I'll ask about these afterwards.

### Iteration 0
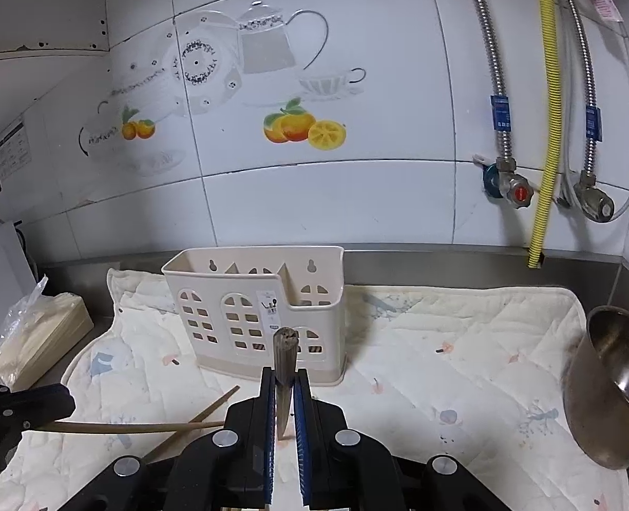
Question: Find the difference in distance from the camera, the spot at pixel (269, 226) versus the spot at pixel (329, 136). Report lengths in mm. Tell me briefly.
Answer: Roughly 62mm.

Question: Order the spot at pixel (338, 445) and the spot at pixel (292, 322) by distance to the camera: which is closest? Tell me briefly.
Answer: The spot at pixel (338, 445) is closer to the camera.

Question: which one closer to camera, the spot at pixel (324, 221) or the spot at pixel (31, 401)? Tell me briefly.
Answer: That would be the spot at pixel (31, 401).

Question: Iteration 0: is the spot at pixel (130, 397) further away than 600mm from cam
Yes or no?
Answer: no


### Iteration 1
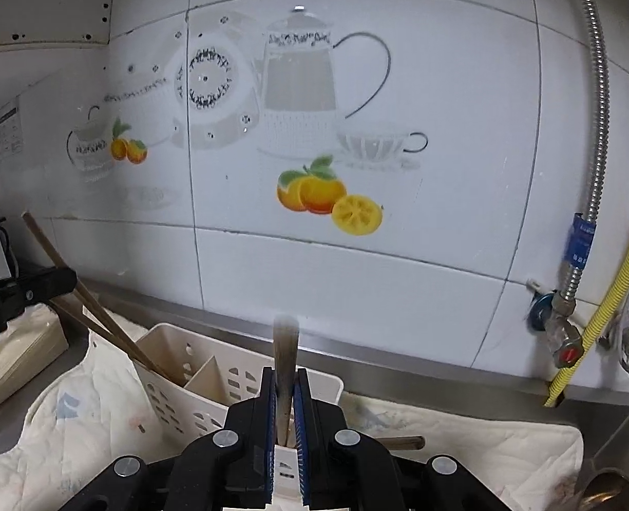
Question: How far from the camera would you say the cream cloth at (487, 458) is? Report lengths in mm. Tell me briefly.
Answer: 281mm from the camera.

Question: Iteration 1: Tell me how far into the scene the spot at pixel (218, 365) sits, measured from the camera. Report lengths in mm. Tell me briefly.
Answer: Somewhere near 288mm.

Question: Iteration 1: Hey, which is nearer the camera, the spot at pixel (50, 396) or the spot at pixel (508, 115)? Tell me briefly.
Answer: That's the spot at pixel (508, 115).

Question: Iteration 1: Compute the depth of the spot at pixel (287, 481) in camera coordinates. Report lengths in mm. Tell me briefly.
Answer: The depth is 241mm.

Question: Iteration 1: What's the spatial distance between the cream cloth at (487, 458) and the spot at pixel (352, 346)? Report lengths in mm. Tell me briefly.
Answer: Approximately 227mm.

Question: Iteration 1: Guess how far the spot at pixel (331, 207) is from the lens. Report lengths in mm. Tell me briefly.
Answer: Somewhere near 288mm.

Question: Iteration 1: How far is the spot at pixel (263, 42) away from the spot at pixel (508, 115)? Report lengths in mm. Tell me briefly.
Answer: I'd say 220mm.

